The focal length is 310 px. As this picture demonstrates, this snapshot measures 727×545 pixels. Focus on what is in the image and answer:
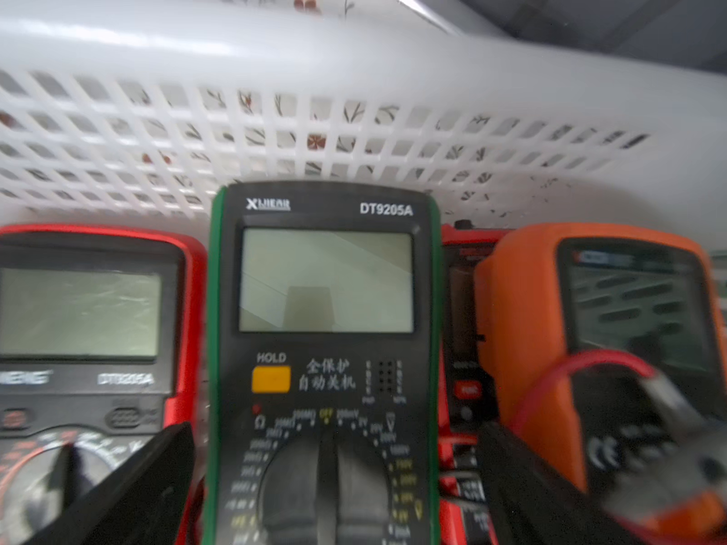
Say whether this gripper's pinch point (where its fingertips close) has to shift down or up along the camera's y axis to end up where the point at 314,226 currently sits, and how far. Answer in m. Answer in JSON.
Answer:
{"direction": "up", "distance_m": 0.065}

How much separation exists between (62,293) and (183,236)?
53mm

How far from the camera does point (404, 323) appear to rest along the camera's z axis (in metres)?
0.115

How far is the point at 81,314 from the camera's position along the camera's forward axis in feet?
0.398

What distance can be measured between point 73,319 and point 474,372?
171 millimetres

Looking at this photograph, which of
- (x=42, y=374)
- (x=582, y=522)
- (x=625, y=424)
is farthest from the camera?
(x=42, y=374)

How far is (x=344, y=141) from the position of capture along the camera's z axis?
11.7 cm

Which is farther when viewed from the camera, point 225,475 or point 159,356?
point 159,356

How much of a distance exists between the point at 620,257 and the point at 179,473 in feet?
0.500

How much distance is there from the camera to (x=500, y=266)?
0.115 metres

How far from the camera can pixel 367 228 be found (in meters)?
0.116

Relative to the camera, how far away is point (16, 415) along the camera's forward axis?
0.114m

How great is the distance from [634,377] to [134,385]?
0.180m

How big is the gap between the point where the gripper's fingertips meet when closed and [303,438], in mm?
15

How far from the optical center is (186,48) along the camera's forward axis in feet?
0.255

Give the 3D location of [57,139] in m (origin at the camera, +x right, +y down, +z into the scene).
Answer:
(-0.107, -0.044, 0.098)

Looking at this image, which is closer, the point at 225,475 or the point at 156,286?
the point at 225,475

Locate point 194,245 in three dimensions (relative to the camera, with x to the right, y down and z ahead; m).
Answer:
(-0.080, -0.012, 0.138)

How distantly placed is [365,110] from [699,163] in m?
0.126

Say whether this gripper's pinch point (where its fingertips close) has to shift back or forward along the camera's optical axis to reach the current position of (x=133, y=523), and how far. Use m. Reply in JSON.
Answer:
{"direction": "back", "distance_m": 0.030}

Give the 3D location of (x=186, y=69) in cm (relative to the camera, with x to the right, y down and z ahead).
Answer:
(-5.0, -5.4, 8.3)

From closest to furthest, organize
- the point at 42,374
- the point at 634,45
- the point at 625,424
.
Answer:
the point at 625,424 < the point at 42,374 < the point at 634,45

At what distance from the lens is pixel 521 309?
0.106 metres

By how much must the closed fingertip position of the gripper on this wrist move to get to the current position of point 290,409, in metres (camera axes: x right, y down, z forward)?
(-0.018, -0.006, 0.008)

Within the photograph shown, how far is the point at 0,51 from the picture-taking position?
69 mm

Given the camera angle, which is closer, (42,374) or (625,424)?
(625,424)

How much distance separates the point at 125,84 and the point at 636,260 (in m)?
0.174
